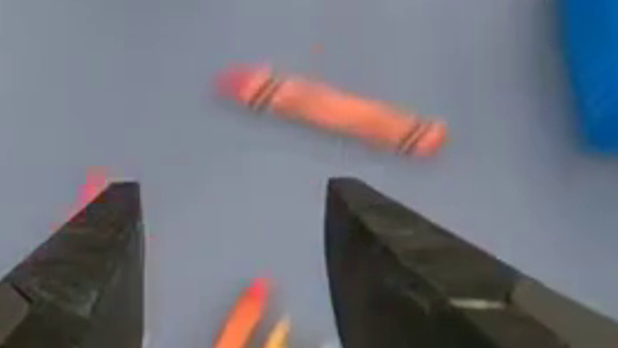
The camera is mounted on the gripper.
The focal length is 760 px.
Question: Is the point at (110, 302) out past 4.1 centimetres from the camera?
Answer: Yes.

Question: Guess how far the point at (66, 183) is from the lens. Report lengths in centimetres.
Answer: 27.8 centimetres.

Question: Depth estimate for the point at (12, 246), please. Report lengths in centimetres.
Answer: 26.5 centimetres.

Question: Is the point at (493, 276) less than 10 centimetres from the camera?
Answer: Yes.

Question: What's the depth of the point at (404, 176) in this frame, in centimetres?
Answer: 31.6 centimetres.

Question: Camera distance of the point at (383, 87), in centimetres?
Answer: 32.7 centimetres.

